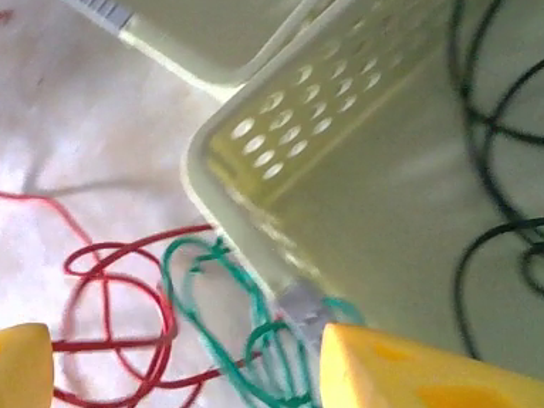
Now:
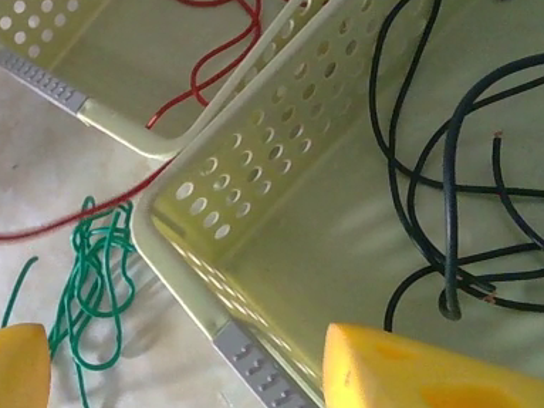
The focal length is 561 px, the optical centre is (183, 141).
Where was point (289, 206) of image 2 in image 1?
[345, 146]
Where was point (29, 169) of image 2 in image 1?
[55, 86]
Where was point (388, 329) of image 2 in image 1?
[458, 292]
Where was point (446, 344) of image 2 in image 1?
[513, 308]
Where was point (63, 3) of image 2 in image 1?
out of view
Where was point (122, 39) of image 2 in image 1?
out of view
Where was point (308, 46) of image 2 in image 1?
out of view
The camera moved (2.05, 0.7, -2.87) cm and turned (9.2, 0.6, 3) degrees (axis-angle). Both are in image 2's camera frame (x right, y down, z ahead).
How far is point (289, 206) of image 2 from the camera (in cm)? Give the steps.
Same point in image 1: (345, 146)
Lens distortion: small
With the camera's turn undone = (345, 146) rotated by (-9.2, -0.6, -3) degrees = (343, 228)
Parallax in x = 343 - 289 = 54 px
Pixels from centre = 343 - 183 = 160 px
Depth = (focal length × move right - pixels from centre × move ahead) / parallax = (561 × 2.05 - 160 × (-2.87)) / 54 = (1150.05 - (-459.2)) / 54 = 1609.25 / 54 = 29.8 cm
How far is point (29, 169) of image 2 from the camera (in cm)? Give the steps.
Same point in image 1: (55, 86)
Lens distortion: small
With the camera's turn undone = (55, 86) rotated by (-9.2, -0.6, -3) degrees = (49, 183)
Parallax in x = 49 - 29 = 20 px
Pixels from centre = 49 - 183 = -134 px
Depth = (focal length × move right - pixels from centre × move ahead) / parallax = (561 × 2.05 - (-134) × (-2.87)) / 20 = (1150.05 - 384.58) / 20 = 765.47 / 20 = 38.3 cm
